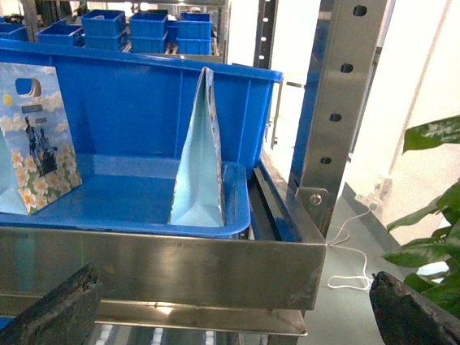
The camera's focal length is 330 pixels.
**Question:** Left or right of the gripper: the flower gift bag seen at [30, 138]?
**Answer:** left

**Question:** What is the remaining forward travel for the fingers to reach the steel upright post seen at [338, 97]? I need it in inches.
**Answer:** 10.6

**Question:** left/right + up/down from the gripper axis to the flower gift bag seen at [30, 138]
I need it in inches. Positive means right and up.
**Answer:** (-8.2, -2.0)

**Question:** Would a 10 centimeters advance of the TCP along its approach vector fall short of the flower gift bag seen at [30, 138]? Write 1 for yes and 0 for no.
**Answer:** 1

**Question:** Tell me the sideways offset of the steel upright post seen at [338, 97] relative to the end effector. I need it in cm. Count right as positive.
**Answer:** 12.4

